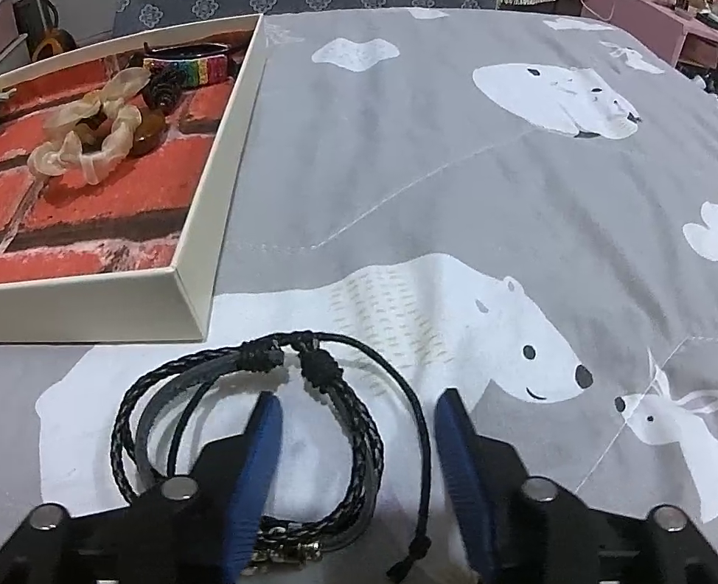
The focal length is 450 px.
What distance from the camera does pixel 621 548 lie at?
0.060 m

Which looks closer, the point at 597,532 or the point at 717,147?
the point at 597,532

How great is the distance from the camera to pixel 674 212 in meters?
0.178

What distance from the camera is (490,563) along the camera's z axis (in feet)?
0.203

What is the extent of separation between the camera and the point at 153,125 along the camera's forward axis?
21.2 centimetres

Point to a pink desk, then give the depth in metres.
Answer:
[664,22], 1.047 metres

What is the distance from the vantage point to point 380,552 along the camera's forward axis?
10.0 centimetres

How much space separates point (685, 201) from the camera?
18.3 centimetres

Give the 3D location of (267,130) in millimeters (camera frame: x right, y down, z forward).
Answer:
(-46, -82, 217)

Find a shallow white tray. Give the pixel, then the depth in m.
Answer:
(214, 192), 0.153 m

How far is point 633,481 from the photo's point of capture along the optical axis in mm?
106

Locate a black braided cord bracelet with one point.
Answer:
[368, 439]

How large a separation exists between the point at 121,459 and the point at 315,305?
78mm

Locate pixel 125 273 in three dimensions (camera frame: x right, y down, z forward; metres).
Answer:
(-0.065, -0.005, 0.115)

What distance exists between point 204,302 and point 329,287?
0.135 ft

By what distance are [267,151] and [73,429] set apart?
0.147 metres

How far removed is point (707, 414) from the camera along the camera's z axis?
0.116 m

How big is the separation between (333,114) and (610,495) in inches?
8.20

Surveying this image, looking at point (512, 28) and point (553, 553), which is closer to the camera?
point (553, 553)

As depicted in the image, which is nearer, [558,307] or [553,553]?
[553,553]
